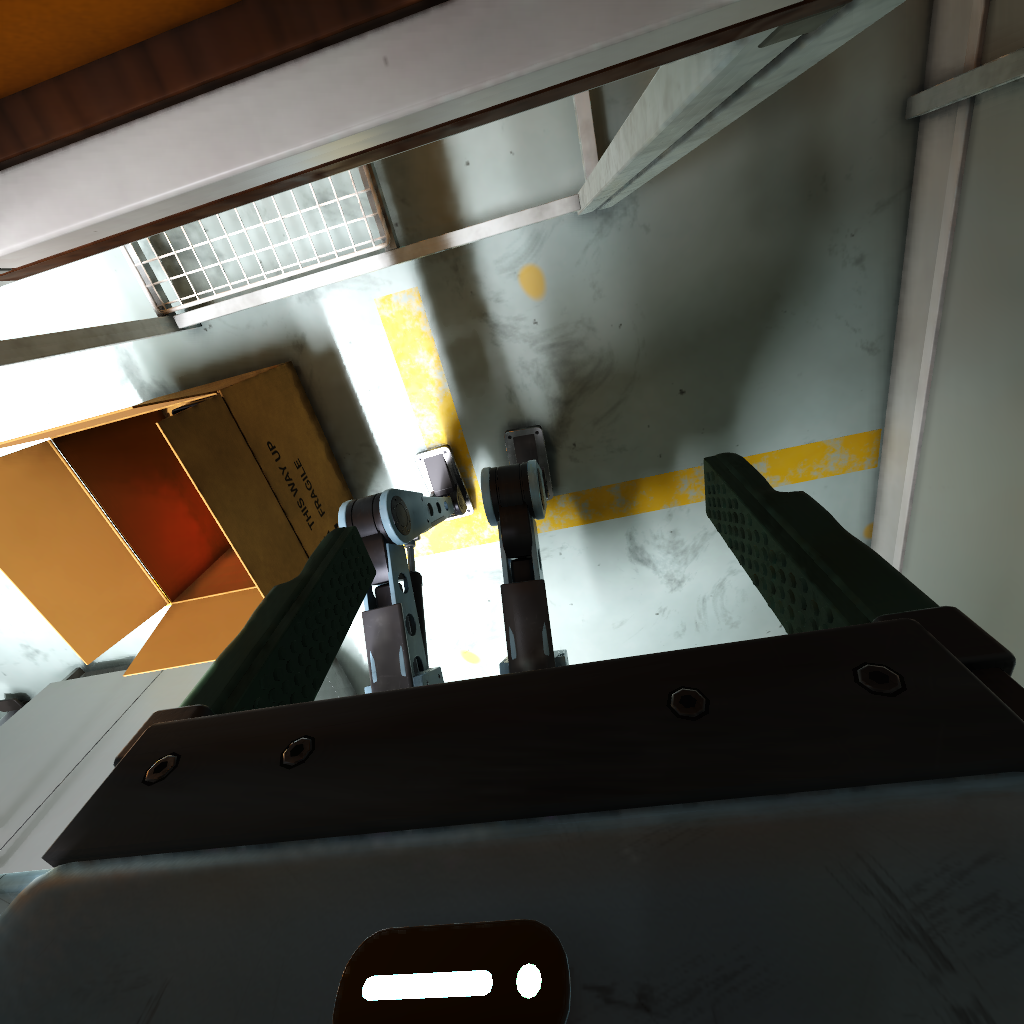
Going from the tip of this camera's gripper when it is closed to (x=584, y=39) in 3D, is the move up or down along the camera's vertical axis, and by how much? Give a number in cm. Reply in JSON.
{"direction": "up", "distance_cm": 15.7}

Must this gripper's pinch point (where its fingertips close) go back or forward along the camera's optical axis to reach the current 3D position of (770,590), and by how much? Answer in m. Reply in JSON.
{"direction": "back", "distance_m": 0.048}

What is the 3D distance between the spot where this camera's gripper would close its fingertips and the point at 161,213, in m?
0.202

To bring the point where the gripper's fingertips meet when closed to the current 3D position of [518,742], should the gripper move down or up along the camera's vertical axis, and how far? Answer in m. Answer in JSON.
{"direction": "down", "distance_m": 0.025}

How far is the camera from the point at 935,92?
2.527 feet

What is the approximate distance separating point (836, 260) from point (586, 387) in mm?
545

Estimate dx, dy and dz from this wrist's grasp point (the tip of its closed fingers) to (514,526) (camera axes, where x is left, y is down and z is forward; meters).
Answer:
(0.001, 0.019, 0.548)

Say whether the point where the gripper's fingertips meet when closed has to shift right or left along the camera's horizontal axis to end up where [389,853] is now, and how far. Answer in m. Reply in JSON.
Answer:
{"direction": "left", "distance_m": 0.017}

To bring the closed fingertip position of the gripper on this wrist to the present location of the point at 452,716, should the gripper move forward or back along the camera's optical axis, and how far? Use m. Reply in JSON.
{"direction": "back", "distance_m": 0.091}

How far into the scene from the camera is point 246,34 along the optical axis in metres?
0.155

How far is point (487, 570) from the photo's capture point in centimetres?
133.6

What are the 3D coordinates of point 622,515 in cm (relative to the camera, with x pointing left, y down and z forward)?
(-29.0, 0.9, 123.6)

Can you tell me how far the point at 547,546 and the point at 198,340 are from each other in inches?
38.12

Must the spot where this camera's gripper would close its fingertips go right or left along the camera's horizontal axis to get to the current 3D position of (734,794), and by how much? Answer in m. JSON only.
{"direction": "right", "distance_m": 0.017}

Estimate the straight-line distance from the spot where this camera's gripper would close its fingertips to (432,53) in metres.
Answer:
0.159

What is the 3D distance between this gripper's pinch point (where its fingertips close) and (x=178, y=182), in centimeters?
18.3

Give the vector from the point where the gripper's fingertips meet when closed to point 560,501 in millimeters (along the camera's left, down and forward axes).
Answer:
(-121, -30, 1072)

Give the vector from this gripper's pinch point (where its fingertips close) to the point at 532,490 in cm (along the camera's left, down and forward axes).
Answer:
(-2.5, -3.4, 54.2)

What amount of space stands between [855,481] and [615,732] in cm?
139.5

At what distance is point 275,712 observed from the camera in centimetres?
7.0
